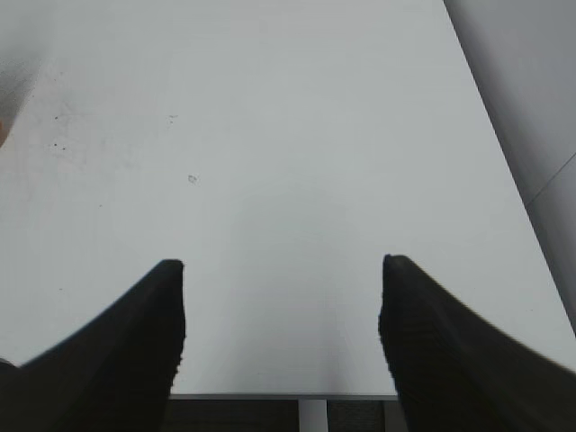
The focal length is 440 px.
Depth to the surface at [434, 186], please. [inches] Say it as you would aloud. Seventeen inches
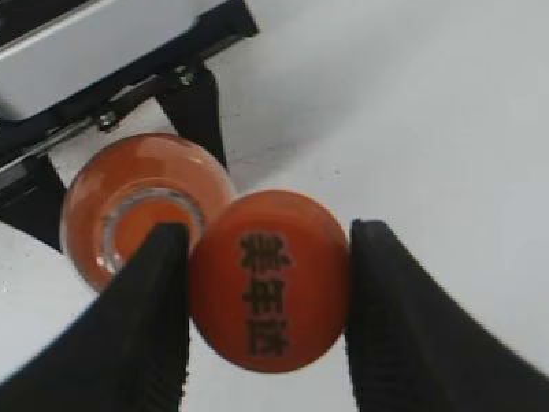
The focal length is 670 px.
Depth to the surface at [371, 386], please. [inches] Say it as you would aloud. Four inches
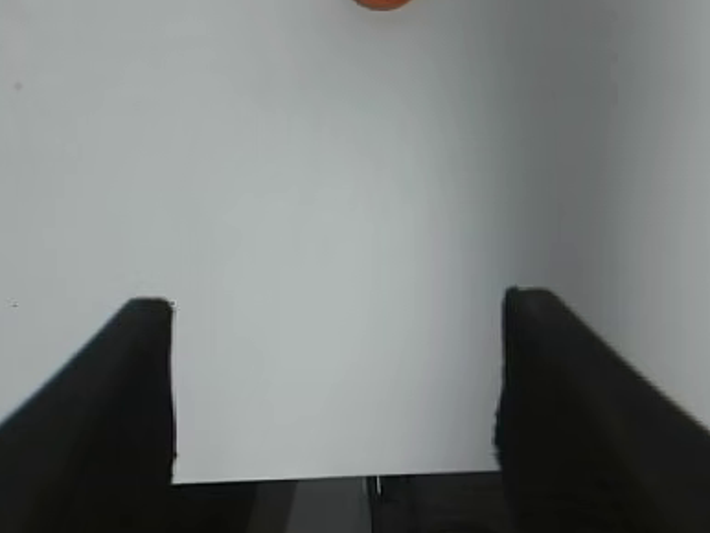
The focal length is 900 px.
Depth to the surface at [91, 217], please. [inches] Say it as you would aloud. Thirteen inches
